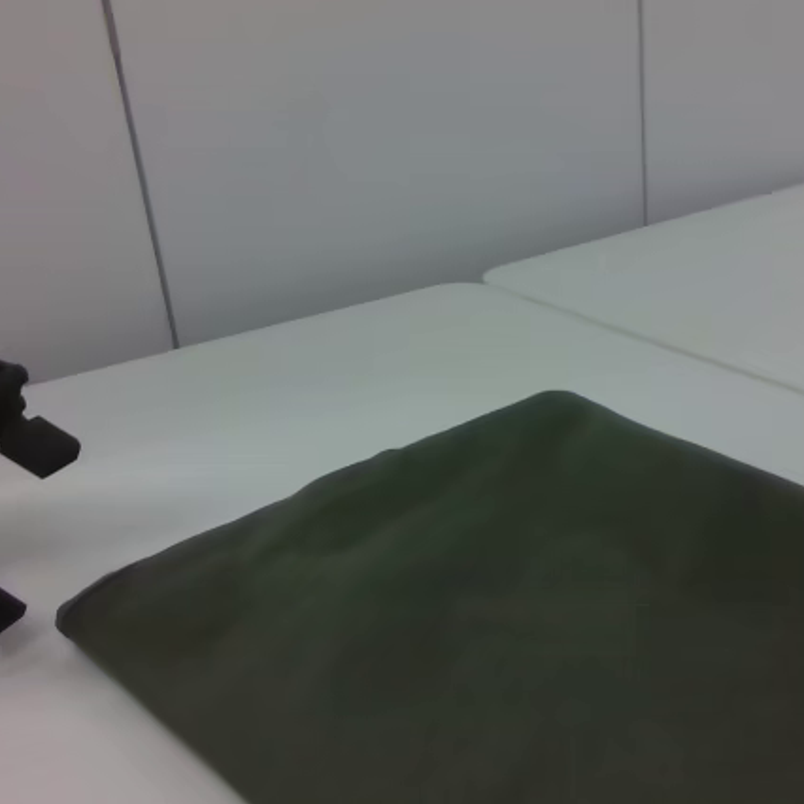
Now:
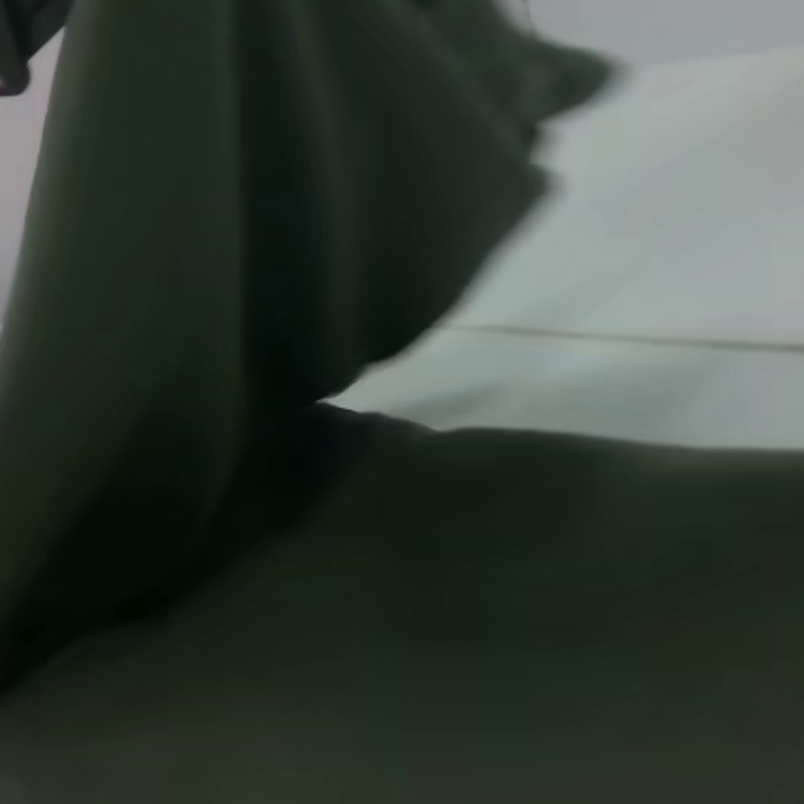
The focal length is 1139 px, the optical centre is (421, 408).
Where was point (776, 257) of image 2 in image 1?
out of view
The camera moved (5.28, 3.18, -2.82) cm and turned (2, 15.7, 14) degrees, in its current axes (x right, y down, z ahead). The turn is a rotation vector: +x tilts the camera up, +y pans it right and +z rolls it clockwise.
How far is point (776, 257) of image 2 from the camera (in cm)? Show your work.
In image 1: out of view, so can't triangulate
Depth ≈ 56.0 cm
